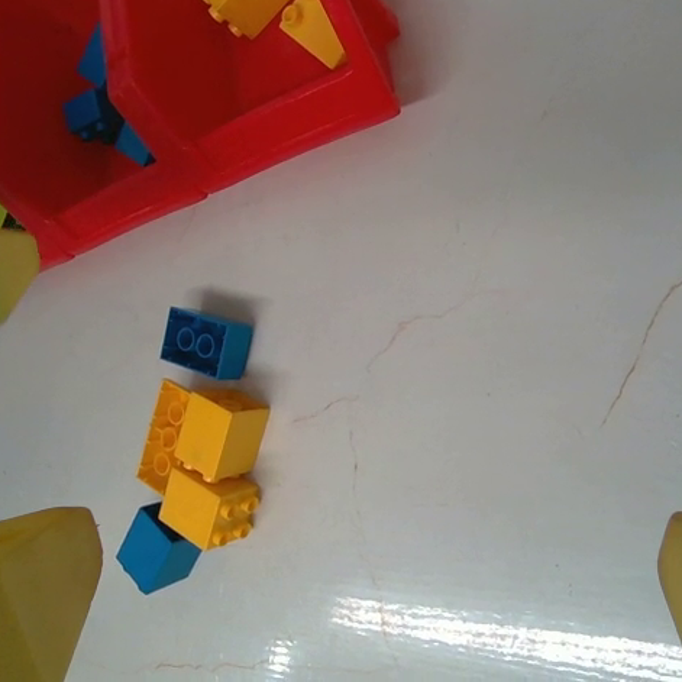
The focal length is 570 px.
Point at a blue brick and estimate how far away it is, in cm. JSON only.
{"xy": [158, 558], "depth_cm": 31.4}
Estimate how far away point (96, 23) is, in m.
0.395
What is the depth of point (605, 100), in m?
0.242
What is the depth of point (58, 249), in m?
0.365
